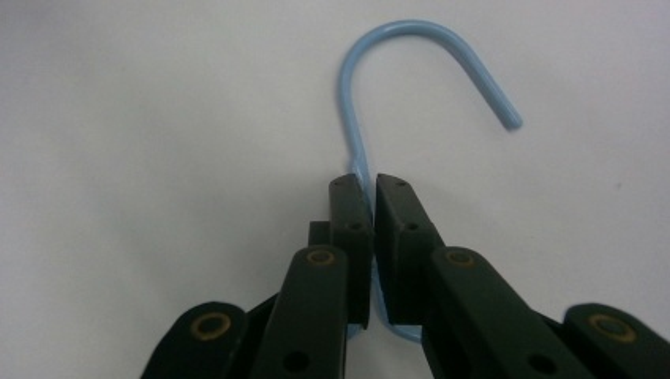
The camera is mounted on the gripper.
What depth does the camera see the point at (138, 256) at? 0.111 m
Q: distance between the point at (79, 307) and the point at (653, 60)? 0.206 m
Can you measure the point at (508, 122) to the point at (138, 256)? 0.129 m
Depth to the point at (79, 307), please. 0.109 m
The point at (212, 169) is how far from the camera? 0.114 m
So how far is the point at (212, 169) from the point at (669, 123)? 0.152 m
